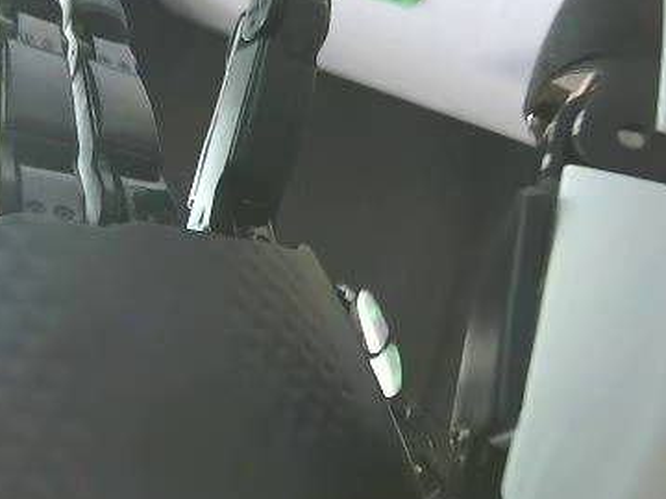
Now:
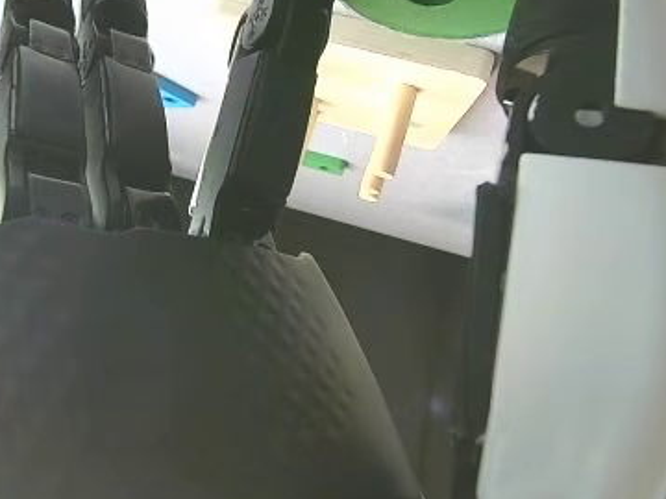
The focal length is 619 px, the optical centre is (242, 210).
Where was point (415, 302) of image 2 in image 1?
[459, 181]
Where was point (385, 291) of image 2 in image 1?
[431, 167]
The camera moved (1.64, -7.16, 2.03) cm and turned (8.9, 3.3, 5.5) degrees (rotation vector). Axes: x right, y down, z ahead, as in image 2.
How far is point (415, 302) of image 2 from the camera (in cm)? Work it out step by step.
Match in image 1: (459, 181)
Lens distortion: small
Corrected for the turn = (459, 181) rotated by (-8.9, -3.3, -5.5) degrees = (421, 258)
Disparity in y = 258 - 302 = -44 px
Pixels from centre = 258 - 210 = 48 px
Depth = (focal length * move down - pixels from centre * move ahead) / disparity = (619 * (-7.16) - 48 * 2.03) / (-44) = (-4432.04 - 97.44) / (-44) = -4529.48 / (-44) = 102.9 cm
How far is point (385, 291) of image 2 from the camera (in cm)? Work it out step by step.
Match in image 1: (431, 167)
Lens distortion: small
Corrected for the turn = (431, 167) rotated by (-8.9, -3.3, -5.5) degrees = (392, 247)
Disparity in y = 247 - 291 = -44 px
Pixels from centre = 247 - 210 = 37 px
Depth = (focal length * move down - pixels from centre * move ahead) / disparity = (619 * (-7.16) - 37 * 2.03) / (-44) = (-4432.04 - 75.11) / (-44) = -4507.15 / (-44) = 102.4 cm
